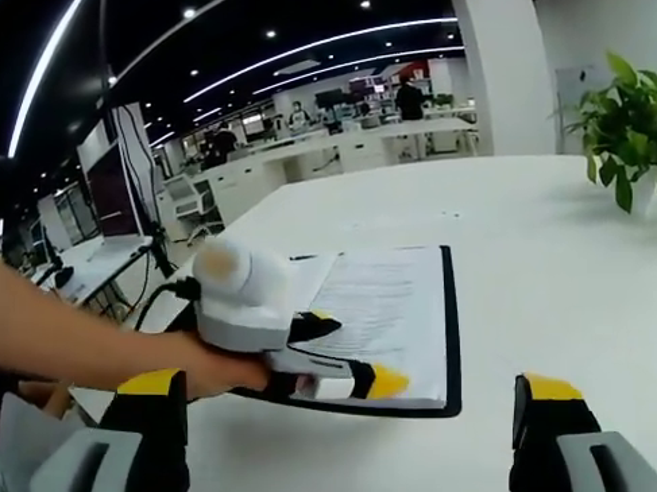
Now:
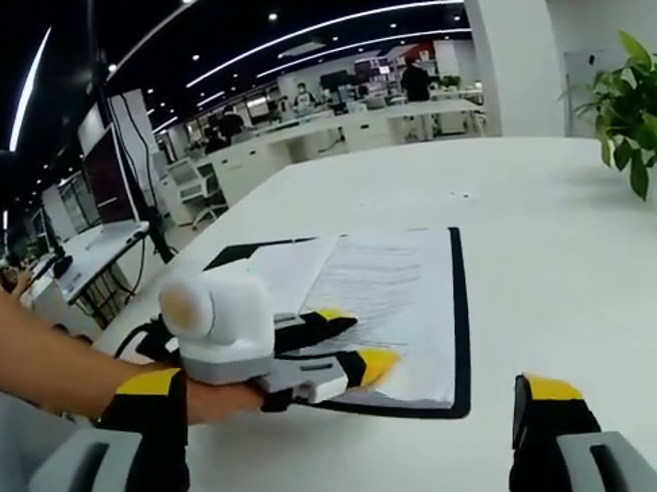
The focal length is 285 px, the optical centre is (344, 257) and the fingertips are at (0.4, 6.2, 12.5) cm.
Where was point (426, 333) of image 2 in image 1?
[421, 343]
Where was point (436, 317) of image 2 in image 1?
[428, 329]
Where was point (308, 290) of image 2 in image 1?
[309, 304]
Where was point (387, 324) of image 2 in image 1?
[384, 336]
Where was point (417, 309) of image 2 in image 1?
[411, 322]
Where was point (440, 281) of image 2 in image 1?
[432, 295]
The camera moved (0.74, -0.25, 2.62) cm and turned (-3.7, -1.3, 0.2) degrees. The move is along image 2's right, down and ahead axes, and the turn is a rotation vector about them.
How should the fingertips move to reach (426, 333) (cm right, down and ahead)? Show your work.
Match in image 1: (421, 343)
Lens distortion: too large to triangulate
Depth ≈ 26.7 cm
Right of the camera ≈ 8.1 cm
Down from the camera ≈ 7.6 cm
From the fingertips = (right, down, depth) - fingertips = (8.1, 7.6, 26.7) - (0.4, 6.2, 12.5) = (7.7, 1.4, 14.2) cm
Is that point where the fingertips would close? no
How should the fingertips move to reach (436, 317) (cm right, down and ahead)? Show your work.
Match in image 1: (428, 329)
Lens distortion: small
Without the rotation = (428, 329) rotated by (3.7, 1.3, -0.2) degrees = (434, 310)
Shift in y = 310 - 317 = -7 px, too small to triangulate
Depth ≈ 28.2 cm
Right of the camera ≈ 9.5 cm
Down from the camera ≈ 6.3 cm
From the fingertips = (right, down, depth) - fingertips = (9.5, 6.3, 28.2) - (0.4, 6.2, 12.5) = (9.1, 0.1, 15.7) cm
Is that point where the fingertips would close? no
